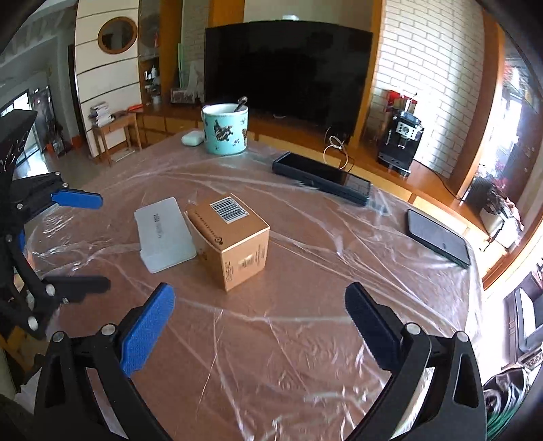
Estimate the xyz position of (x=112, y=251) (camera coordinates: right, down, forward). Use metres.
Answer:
(-0.172, 0.026, 0.197)

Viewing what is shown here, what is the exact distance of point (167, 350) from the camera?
5.35 inches

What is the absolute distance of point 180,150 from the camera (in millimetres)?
373

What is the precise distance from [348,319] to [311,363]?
5.4 cm

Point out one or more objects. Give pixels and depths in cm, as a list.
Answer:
- coffee machine [402,142]: 92.9 cm
- white box [165,234]: 19.0 cm
- cardboard box [231,237]: 14.9 cm
- television [288,68]: 106.8 cm

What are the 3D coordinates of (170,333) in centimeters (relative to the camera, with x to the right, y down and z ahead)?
(-7.5, 8.7, 14.6)

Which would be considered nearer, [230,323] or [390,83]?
[230,323]

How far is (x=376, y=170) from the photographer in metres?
1.008

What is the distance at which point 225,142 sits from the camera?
13.45 inches

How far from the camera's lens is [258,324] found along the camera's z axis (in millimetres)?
160

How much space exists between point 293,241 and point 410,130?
1.161 meters

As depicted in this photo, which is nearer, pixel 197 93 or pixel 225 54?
pixel 225 54

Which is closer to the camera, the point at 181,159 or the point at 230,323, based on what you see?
the point at 230,323

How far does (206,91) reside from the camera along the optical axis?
4.766 ft

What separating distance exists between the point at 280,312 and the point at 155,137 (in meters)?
2.343

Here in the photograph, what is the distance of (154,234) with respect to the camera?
0.190 meters

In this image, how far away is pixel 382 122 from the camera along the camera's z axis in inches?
48.48

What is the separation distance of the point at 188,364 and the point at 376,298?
18.2 centimetres
